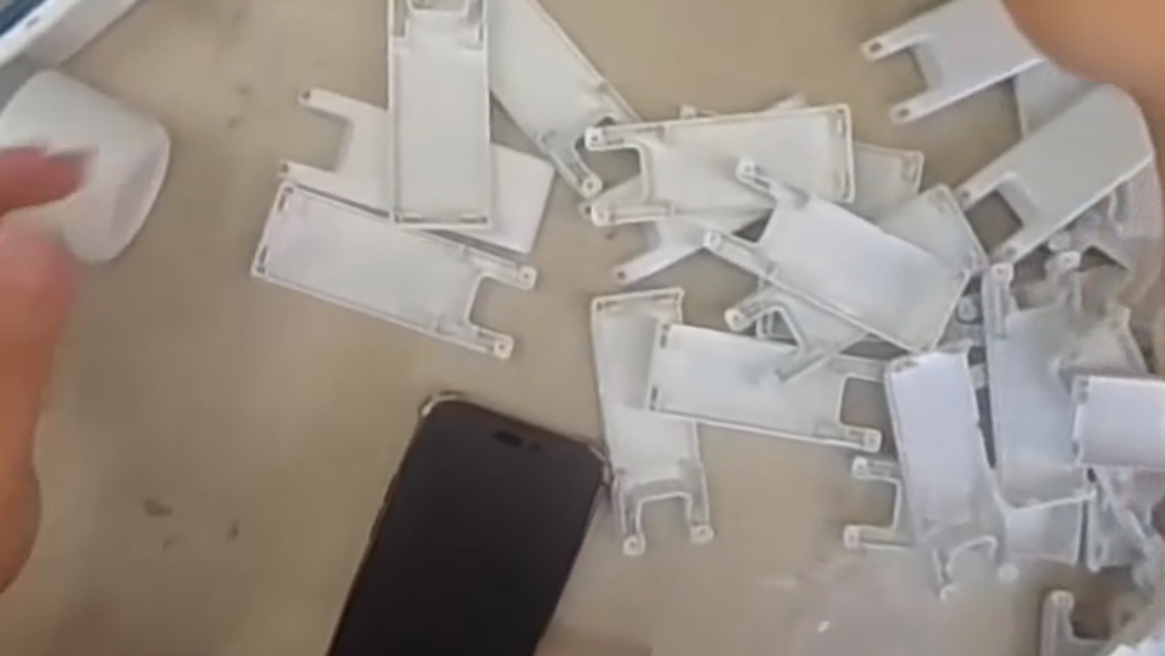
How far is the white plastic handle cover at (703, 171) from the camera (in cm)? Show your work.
Endpoints: (587, 204), (854, 181)
True size: about 10.6 cm
Size in the image = sqrt((854 - 587)^2 + (204 - 181)^2) = 268 px
Focal length: about 1070 px
Depth = focal length * true size / size in the image = 1070 * 10.6 / 268 = 42.3 cm
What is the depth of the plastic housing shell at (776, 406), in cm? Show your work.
Endpoints: (648, 386), (881, 430)
True size: about 9.9 cm
Size in the image = sqrt((881 - 648)^2 + (430 - 386)^2) = 237 px
Depth = focal length * true size / size in the image = 1070 * 9.9 / 237 = 44.7 cm
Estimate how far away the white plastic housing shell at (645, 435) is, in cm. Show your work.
Endpoints: (609, 295), (642, 553)
True size: about 10.7 cm
Size in the image = sqrt((642 - 609)^2 + (553 - 295)^2) = 260 px
Depth = focal length * true size / size in the image = 1070 * 10.7 / 260 = 44.0 cm
